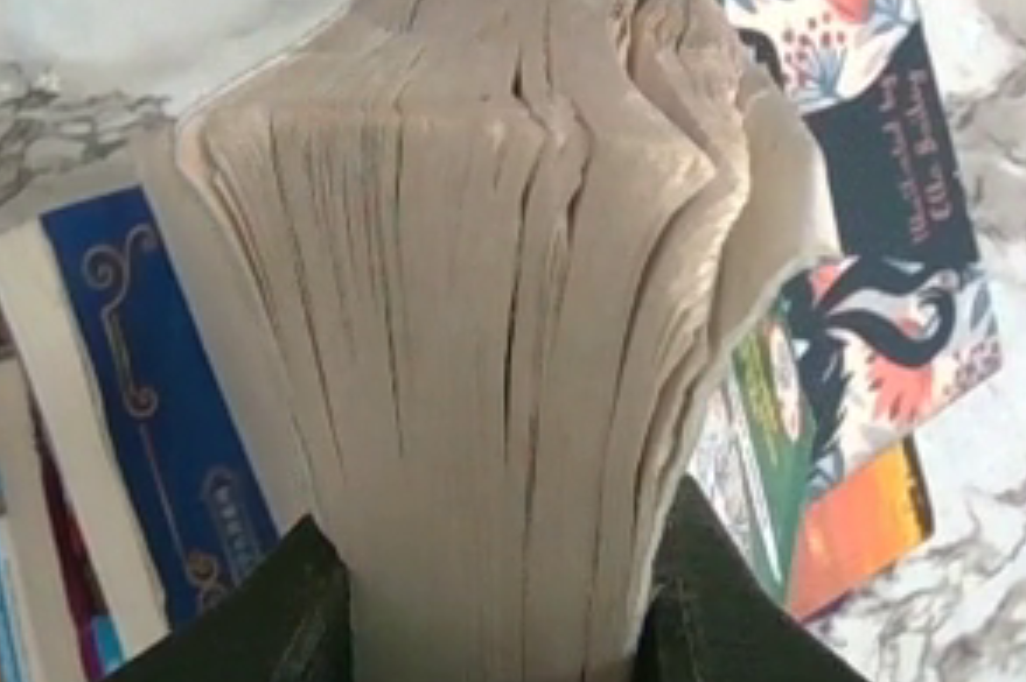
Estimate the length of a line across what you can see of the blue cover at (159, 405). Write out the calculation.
Physical size: about 2.1 cm
Opposite edges: (105, 423), (218, 386)
Size in the image = sqrt((218 - 105)^2 + (423 - 386)^2) = 119 px
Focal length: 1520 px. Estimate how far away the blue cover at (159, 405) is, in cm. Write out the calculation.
Distance = focal length * physical size / size in the image = 1520 * 2.1 / 119 = 26.8 cm
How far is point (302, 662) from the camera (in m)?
0.095
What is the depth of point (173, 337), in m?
0.276
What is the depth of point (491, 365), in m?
0.115
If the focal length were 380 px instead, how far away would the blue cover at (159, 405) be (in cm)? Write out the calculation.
Distance = focal length * physical size / size in the image = 380 * 2.1 / 119 = 6.7 cm
